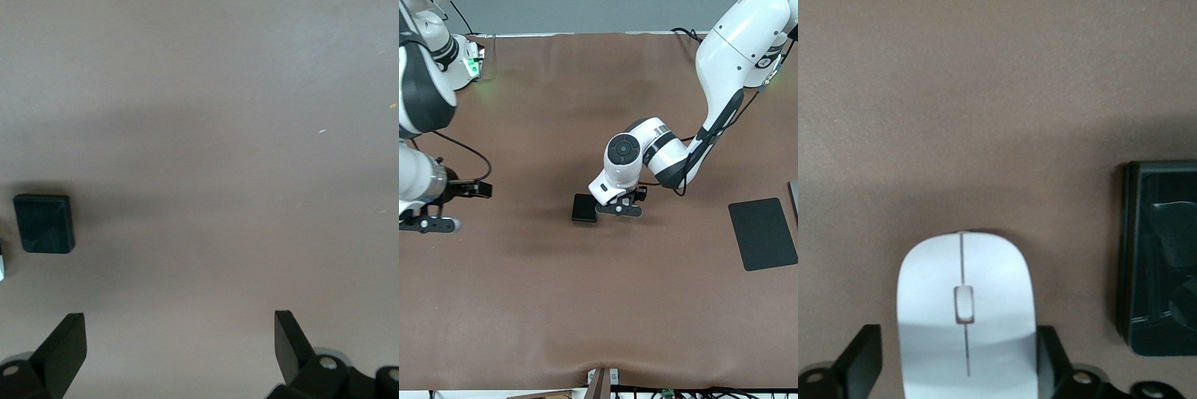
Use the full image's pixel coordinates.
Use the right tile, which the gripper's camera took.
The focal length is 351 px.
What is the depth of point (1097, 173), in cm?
14.7
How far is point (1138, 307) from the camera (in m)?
0.145
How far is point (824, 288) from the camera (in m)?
0.160
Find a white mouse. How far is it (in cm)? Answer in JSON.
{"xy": [967, 326], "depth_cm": 14.5}
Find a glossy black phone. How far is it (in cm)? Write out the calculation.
Pixel: (1194, 257)
Opposite edges: (1191, 161), (1191, 354)
Span in pixels = 354 − 161 = 193 px
Physical span ≈ 8.2 cm
Depth = focal length × physical span / span in pixels = 351 × 8.2 / 193 = 14.9 cm
